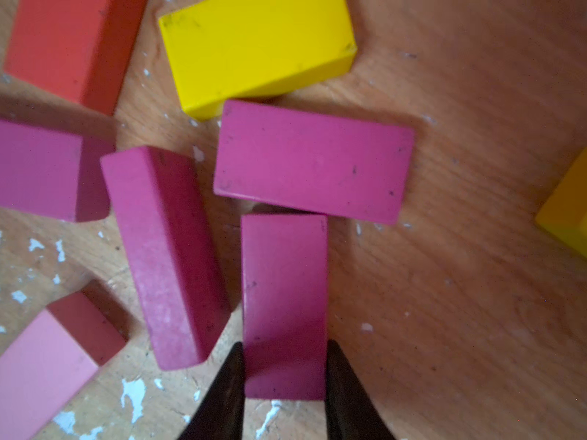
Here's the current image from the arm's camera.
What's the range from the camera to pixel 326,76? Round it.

9 cm.

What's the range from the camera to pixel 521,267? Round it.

9 cm.

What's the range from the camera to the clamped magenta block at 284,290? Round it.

8 cm.

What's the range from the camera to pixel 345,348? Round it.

10 cm.

